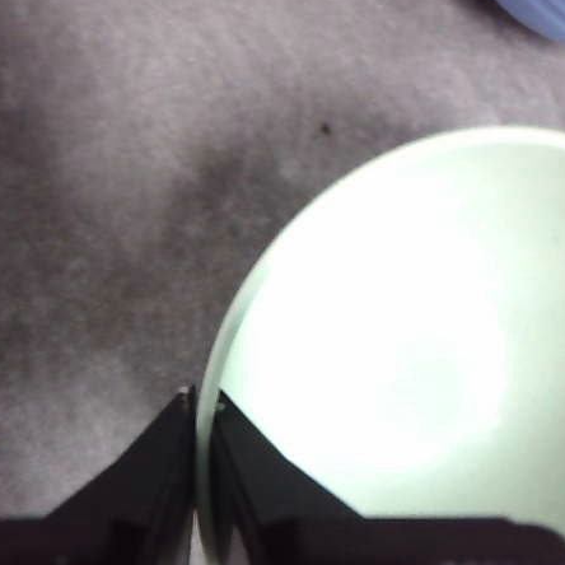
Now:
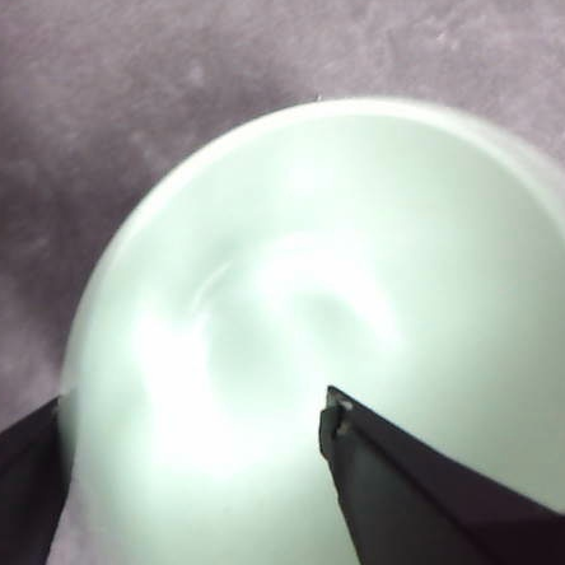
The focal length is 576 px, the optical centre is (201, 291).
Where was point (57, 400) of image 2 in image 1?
on the gripper
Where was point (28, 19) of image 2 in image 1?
out of view
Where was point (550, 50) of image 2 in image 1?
out of view
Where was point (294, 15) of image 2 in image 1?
out of view
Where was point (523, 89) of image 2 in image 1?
out of view
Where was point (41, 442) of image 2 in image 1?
on the gripper
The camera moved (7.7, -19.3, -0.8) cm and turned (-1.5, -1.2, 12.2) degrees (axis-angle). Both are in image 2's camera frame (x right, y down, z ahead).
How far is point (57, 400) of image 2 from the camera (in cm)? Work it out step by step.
Match in image 1: it moves with the camera, so can't triangulate
Depth: about 12.3 cm
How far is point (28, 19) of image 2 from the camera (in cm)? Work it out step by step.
Match in image 1: out of view, so can't triangulate
Depth: about 21.1 cm
